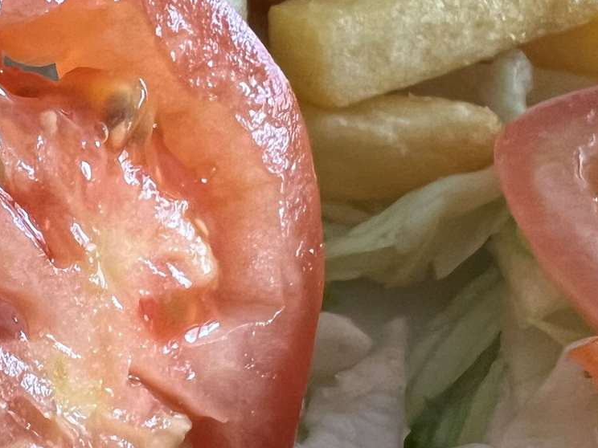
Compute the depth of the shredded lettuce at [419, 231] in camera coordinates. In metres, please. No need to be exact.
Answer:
roughly 0.20 m
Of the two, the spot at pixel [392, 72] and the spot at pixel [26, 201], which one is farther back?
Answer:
the spot at pixel [392, 72]
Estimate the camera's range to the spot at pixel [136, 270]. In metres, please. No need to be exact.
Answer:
roughly 0.16 m
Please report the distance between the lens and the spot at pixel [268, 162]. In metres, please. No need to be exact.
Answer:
roughly 0.17 m
